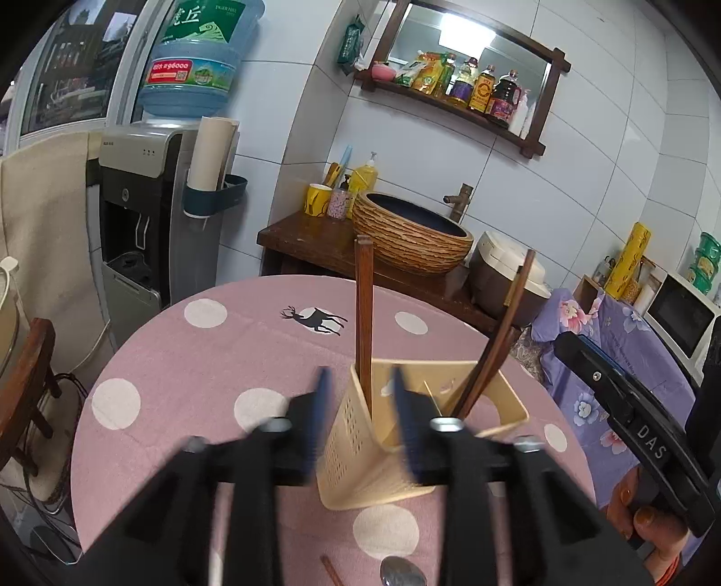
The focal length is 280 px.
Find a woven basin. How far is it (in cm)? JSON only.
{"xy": [411, 236], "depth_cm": 66.2}
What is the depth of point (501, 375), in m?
0.216
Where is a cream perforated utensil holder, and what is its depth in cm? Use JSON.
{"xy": [361, 469], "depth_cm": 15.4}
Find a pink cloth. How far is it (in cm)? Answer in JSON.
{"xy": [189, 373], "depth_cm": 28.2}
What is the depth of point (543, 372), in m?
0.680
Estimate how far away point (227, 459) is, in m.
0.061
